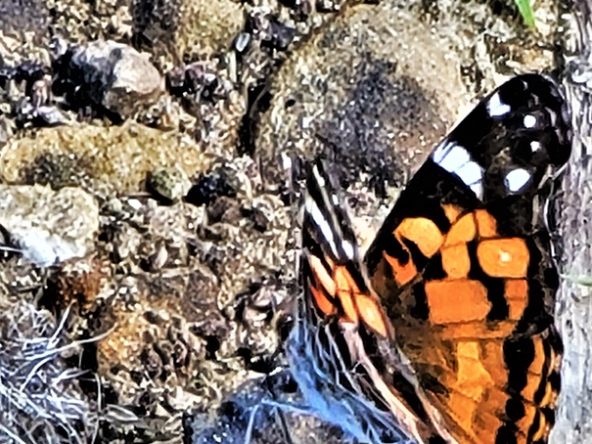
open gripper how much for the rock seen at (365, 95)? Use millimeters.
19

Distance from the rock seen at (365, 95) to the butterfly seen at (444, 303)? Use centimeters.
2.1

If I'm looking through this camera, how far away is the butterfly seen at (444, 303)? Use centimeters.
14.8

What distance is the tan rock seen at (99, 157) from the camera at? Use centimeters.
15.2

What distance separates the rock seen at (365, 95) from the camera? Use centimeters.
15.4

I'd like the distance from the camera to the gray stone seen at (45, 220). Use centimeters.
15.0

